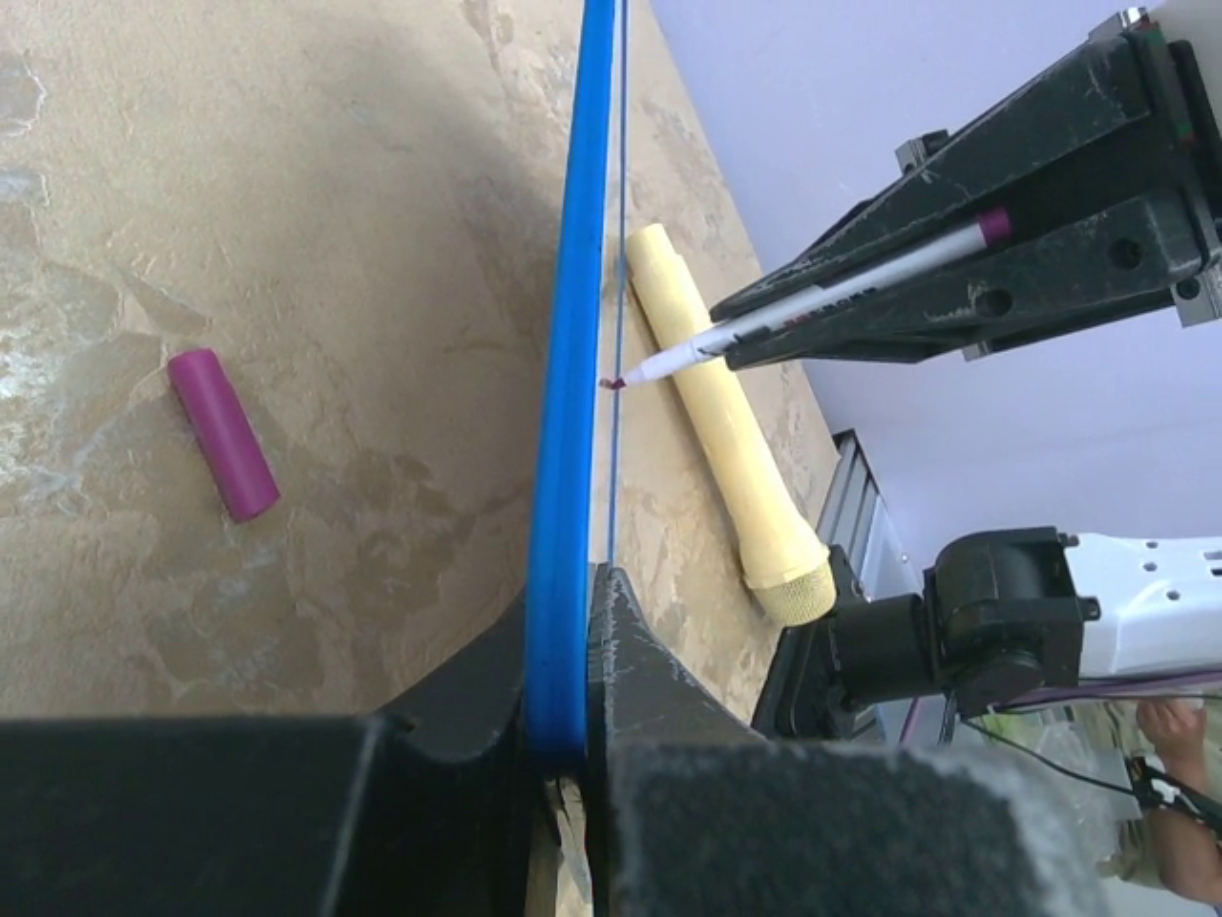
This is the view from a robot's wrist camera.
**Measure the purple cap at (249, 488) for me, longest side.**
0.042 m.

**Which object, the purple cap at (249, 488) or the marker, has more distance to the camera?**
The marker.

